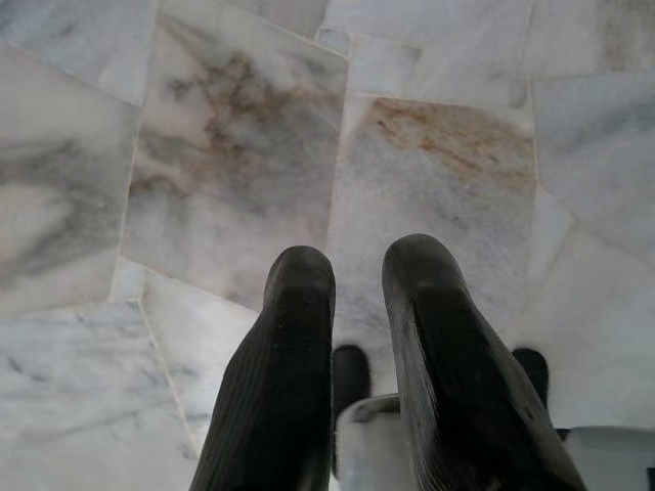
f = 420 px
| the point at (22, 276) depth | 630 mm |
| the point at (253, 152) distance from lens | 638 mm |
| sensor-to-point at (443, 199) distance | 641 mm |
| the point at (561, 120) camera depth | 652 mm |
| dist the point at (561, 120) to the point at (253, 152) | 485 mm |
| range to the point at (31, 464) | 626 mm |
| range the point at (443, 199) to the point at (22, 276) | 655 mm |
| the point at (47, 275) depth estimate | 630 mm |
